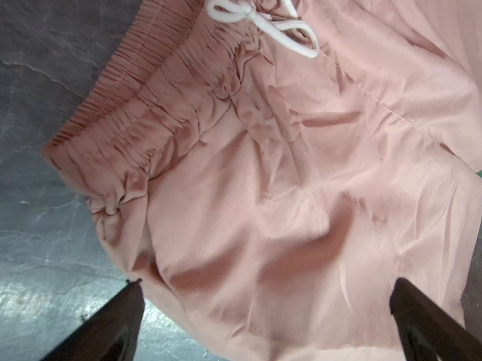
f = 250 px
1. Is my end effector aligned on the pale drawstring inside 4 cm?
no
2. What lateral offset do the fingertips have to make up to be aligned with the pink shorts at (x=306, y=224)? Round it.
3 cm right
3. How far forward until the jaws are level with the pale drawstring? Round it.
11 cm
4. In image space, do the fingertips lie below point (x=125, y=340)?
no
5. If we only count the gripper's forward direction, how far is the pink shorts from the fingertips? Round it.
9 cm
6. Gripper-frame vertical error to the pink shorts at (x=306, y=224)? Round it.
5 cm down
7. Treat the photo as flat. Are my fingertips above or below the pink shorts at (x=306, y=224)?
below
